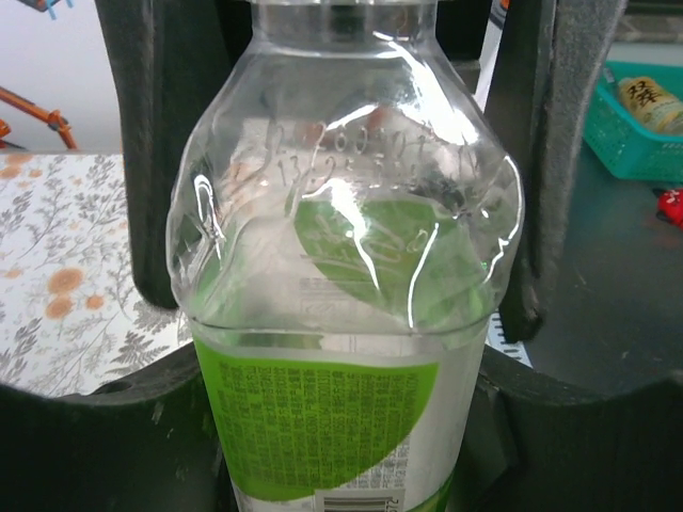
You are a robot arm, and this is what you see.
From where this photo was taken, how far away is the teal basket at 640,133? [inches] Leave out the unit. 25.5
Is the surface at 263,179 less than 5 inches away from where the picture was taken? yes
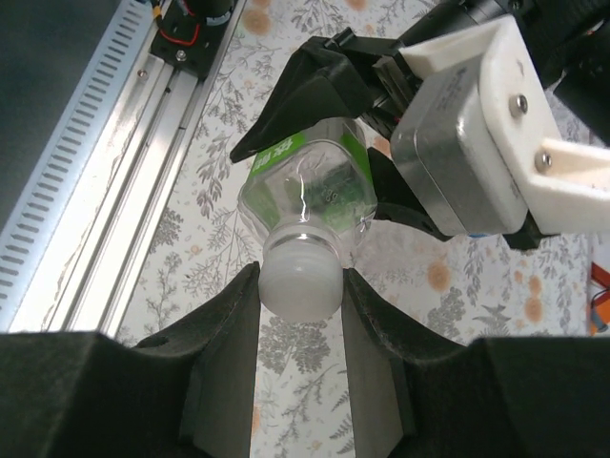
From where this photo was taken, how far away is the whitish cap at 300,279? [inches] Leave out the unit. 5.3
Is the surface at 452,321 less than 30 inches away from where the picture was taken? yes
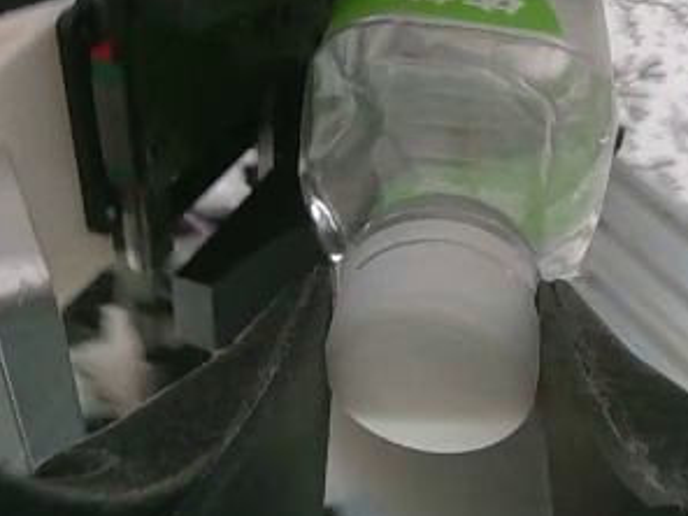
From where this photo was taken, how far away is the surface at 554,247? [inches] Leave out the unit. 6.6
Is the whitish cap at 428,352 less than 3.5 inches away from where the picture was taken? no
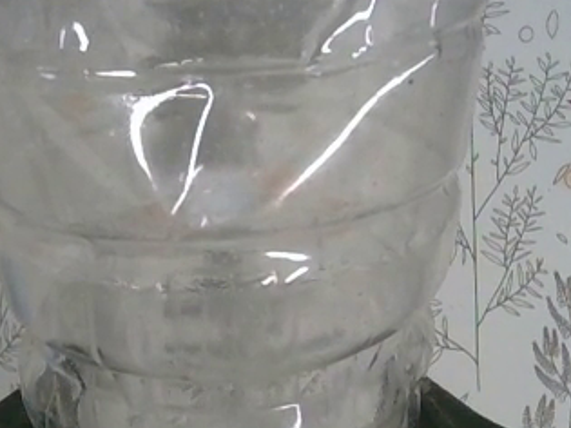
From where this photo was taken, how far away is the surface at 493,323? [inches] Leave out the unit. 11.4
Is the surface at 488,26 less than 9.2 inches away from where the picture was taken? no
